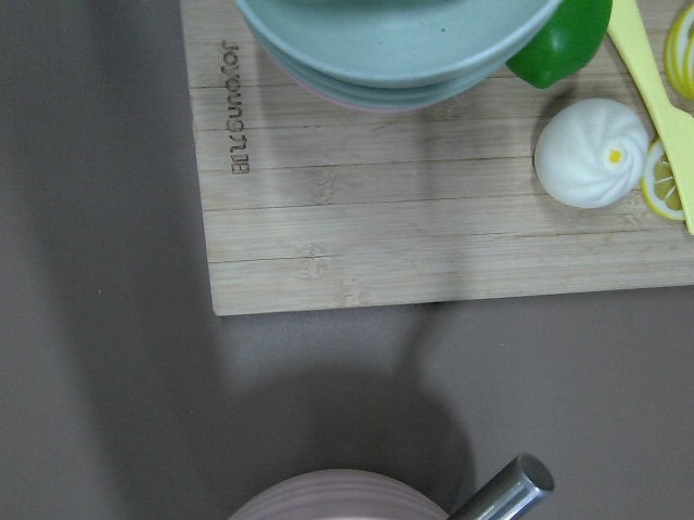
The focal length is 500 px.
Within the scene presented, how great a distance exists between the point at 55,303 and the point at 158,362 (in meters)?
0.072

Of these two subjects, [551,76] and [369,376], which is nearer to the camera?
[551,76]

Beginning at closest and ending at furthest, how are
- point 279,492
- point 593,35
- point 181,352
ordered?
1. point 593,35
2. point 279,492
3. point 181,352

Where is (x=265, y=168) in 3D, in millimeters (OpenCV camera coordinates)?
(-47, -51, 285)

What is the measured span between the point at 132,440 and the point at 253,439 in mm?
78

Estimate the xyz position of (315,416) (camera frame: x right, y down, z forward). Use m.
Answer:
(-0.022, 0.106, 0.335)

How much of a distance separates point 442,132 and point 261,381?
0.193 metres

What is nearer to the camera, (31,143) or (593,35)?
(593,35)

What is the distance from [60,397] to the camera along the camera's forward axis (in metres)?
0.320

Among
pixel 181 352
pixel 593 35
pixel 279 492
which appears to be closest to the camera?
pixel 593 35

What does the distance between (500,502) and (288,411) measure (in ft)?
0.521

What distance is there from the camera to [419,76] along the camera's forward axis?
0.543 ft

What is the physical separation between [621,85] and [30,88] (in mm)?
339

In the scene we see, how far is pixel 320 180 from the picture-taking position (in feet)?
0.947

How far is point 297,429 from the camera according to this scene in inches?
13.23

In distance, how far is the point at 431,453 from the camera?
346mm

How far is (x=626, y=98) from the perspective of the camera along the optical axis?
29.1 cm

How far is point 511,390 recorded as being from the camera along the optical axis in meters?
0.341

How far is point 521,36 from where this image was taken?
0.530ft

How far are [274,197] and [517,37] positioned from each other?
0.164 metres

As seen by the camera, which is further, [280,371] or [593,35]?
[280,371]

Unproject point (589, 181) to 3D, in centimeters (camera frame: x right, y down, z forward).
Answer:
(12.9, -4.1, 26.8)

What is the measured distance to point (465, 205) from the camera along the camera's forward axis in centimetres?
29.8
